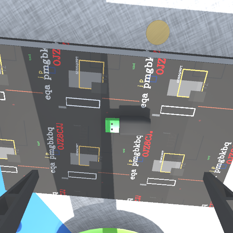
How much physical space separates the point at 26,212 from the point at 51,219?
0.03 metres

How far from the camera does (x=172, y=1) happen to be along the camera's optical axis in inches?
6.96

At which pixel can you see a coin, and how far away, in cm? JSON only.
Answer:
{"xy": [158, 32], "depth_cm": 18.6}

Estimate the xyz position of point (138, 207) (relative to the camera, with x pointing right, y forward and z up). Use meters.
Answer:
(0.029, 0.286, -0.118)

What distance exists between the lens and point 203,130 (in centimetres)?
19.4

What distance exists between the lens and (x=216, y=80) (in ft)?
0.57

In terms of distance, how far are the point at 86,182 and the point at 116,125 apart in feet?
0.26

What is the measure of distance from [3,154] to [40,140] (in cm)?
4.3

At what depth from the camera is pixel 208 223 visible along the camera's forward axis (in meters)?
0.30

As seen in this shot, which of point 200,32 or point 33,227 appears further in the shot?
point 33,227

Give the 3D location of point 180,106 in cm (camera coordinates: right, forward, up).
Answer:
(5.3, 18.4, 0.9)

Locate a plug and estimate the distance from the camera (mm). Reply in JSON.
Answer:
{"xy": [128, 125], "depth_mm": 183}

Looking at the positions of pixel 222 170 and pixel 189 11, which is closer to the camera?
pixel 189 11

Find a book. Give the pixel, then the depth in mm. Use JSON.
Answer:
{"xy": [99, 87], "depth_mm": 179}

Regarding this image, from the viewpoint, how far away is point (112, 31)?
0.619 feet

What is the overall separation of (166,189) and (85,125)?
10.8cm

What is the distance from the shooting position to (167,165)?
21.3 cm

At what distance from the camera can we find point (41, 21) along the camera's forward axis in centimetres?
18.7

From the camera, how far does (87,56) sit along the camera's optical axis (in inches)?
6.61

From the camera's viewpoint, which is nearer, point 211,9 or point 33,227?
point 211,9
